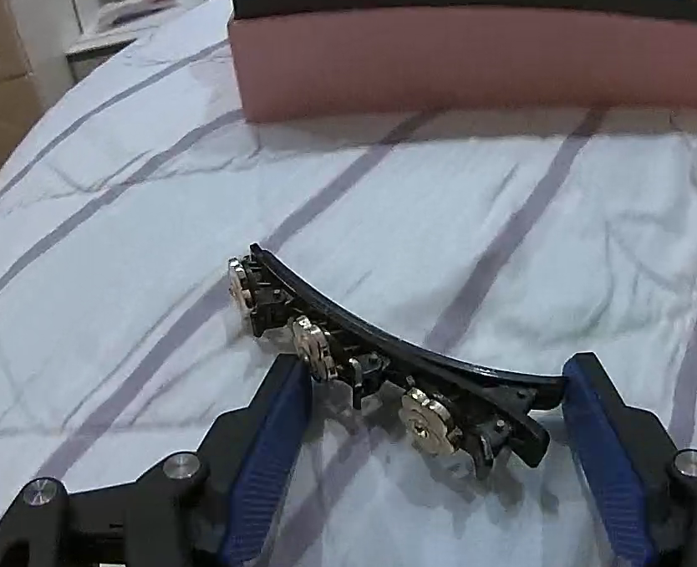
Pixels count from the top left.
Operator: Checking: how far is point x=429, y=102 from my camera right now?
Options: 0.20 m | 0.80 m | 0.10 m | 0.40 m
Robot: 0.20 m
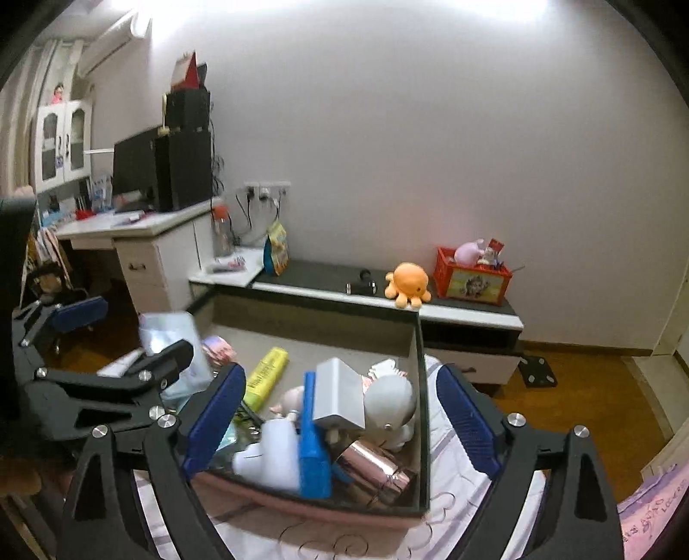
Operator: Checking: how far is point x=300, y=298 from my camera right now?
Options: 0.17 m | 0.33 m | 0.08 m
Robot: 0.33 m
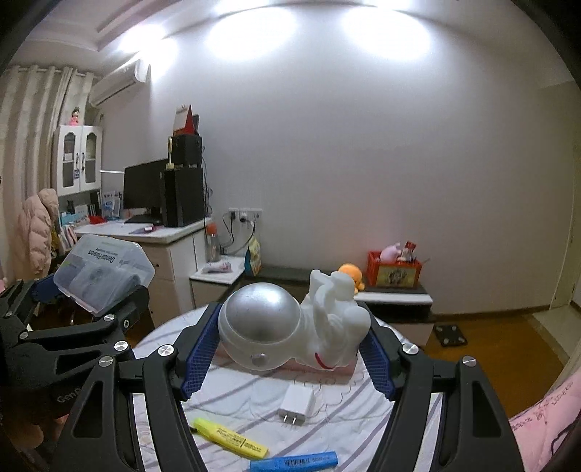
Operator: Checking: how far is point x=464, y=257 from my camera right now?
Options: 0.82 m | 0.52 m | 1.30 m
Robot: 1.30 m
